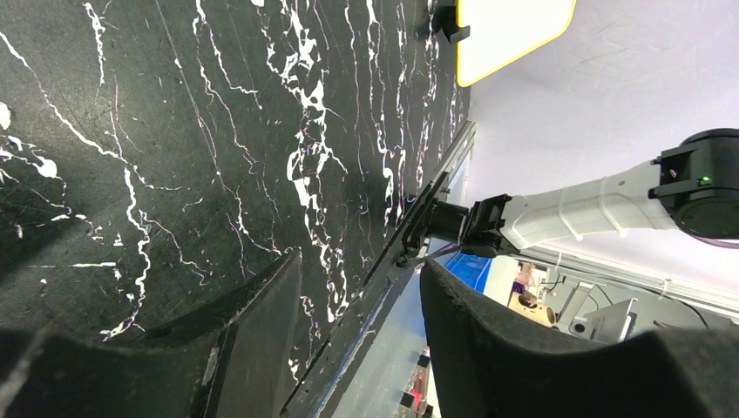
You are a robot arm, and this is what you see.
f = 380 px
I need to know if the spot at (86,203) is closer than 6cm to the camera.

Nope

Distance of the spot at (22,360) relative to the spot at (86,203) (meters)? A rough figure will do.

0.14

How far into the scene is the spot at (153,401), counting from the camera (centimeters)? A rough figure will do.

6

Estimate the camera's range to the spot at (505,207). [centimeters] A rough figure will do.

55

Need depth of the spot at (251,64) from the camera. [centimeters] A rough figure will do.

21

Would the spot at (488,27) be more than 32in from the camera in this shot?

Nope

